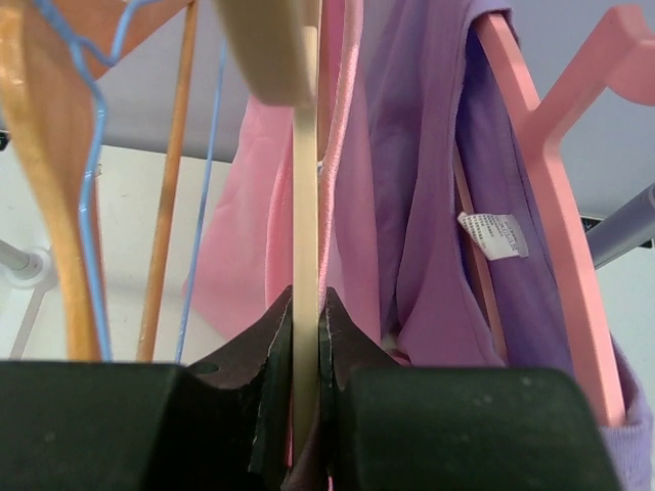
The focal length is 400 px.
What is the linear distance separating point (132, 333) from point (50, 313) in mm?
117

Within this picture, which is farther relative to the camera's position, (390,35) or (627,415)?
(390,35)

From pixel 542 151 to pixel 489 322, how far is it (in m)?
0.099

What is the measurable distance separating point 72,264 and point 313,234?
110 mm

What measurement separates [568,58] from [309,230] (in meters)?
0.388

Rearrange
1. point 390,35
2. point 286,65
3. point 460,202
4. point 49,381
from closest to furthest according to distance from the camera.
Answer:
point 49,381 → point 286,65 → point 460,202 → point 390,35

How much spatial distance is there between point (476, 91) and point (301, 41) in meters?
0.171

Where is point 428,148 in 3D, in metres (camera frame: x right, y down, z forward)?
(0.071, -0.073, 0.284)

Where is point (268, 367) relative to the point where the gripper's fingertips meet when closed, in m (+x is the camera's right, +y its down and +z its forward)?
(-0.005, 0.007, -0.070)

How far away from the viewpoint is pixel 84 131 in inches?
6.25

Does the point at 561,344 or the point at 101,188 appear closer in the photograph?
the point at 561,344

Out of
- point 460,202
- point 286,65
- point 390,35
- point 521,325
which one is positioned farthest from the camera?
point 390,35

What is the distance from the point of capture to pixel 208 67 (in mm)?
467

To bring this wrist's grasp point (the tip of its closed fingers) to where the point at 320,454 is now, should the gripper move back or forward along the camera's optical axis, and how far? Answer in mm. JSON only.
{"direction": "back", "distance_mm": 57}

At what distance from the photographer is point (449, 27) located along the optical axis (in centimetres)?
22.5

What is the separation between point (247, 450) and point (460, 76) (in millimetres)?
221

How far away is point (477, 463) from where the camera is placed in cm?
3.0

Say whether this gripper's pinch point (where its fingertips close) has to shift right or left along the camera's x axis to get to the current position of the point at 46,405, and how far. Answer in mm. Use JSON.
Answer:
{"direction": "left", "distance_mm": 17}

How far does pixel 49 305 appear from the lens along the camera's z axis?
52.6 cm

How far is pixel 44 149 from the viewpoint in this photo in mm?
140

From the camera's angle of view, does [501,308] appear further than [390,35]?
No

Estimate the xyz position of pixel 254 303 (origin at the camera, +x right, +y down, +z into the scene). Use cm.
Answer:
(-8.2, 5.8, 45.0)

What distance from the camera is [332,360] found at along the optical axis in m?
0.085

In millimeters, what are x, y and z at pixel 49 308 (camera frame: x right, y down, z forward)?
(-368, 75, 524)

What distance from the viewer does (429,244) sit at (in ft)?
1.026

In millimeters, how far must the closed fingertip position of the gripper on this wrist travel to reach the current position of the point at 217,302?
345

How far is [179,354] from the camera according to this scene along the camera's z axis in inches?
18.69
